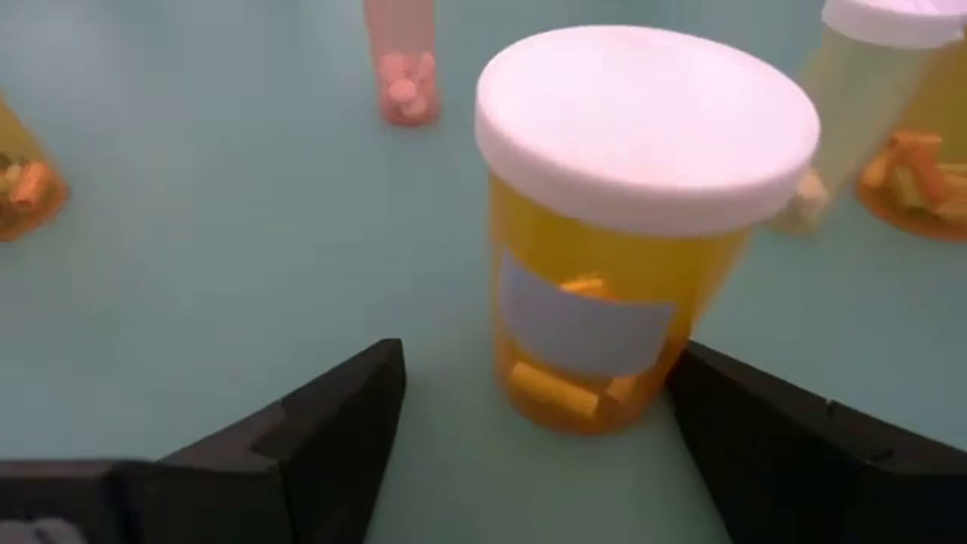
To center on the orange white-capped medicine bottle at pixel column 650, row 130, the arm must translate right.
